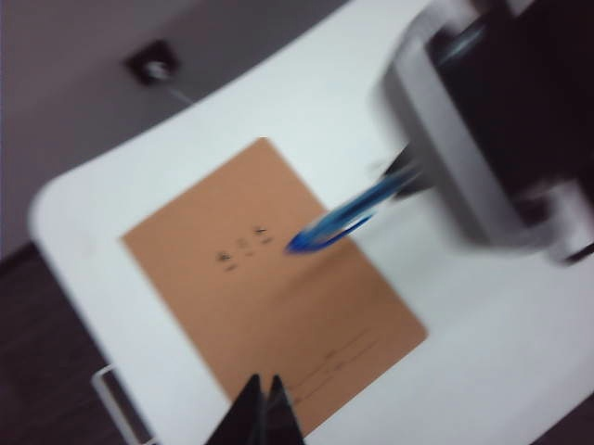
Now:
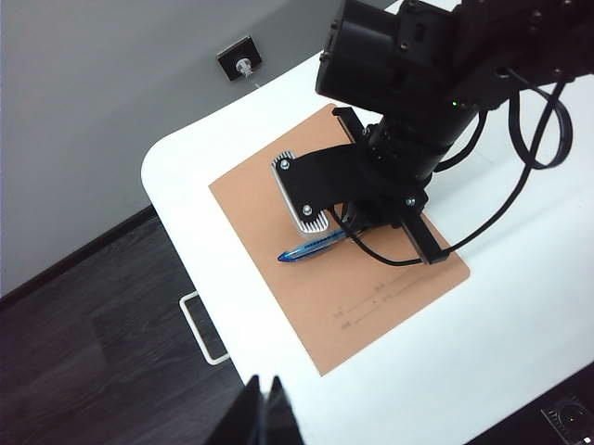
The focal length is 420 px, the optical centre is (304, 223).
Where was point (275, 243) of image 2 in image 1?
[208, 306]
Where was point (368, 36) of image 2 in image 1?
moved
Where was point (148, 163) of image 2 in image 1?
[41, 212]
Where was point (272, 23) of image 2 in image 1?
[187, 23]
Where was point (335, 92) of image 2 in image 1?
moved
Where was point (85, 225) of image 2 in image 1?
out of view
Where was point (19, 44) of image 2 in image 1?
out of view
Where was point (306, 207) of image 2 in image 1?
moved
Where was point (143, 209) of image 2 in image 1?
hidden
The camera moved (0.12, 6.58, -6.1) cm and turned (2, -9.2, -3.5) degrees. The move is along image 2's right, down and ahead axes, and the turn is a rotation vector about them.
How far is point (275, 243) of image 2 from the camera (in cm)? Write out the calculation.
Match in image 1: (208, 306)
Lens distortion: small
Without the rotation = (208, 306) rotated by (-2, 9.2, 3.5) degrees = (271, 315)
Shift in y = 315 − 243 = 72 px
Pixels from centre = 315 − 223 = 92 px
Depth = (focal length × move down − pixels from centre × move ahead) ÷ shift = (420 × 6.58 − 92 × (-6.1)) ÷ 72 = (2763.6 − (-561.2)) ÷ 72 = 3324.8 ÷ 72 = 46.2 cm
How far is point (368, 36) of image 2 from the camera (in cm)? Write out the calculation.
Match in image 1: it moved, so can't triangulate
Depth ≈ 24.2 cm
